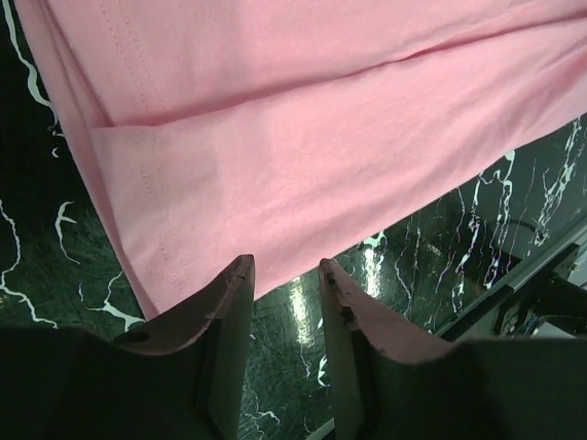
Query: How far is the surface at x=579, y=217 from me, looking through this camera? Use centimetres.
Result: 56.0 cm
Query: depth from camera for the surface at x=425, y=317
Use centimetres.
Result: 38.2 cm
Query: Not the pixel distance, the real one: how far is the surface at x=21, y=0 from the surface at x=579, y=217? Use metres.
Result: 0.658 m
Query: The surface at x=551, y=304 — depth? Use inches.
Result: 20.5 in
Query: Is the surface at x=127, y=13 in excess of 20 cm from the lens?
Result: no
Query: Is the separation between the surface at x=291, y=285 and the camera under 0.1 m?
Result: no
